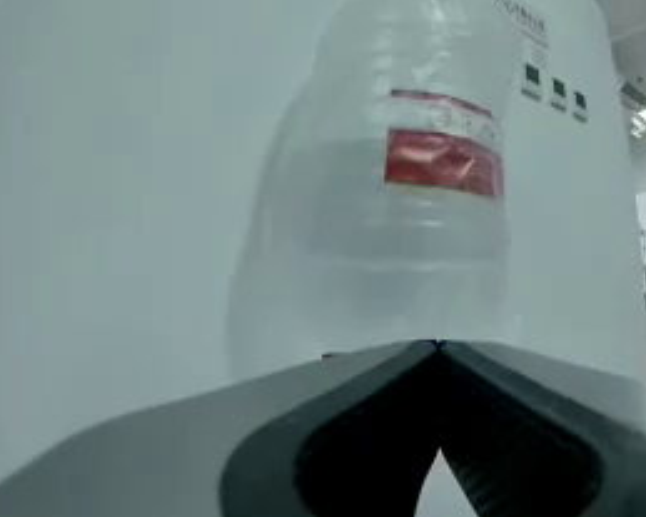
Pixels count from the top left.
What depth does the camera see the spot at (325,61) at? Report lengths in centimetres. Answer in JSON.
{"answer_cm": 41.3}

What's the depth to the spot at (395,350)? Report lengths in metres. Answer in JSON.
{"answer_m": 0.106}

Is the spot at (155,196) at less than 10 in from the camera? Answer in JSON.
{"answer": false}

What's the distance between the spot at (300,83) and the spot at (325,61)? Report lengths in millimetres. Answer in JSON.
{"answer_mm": 139}

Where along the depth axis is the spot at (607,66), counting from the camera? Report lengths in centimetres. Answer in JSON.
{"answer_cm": 111.6}

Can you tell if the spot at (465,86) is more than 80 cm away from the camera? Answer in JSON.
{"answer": false}

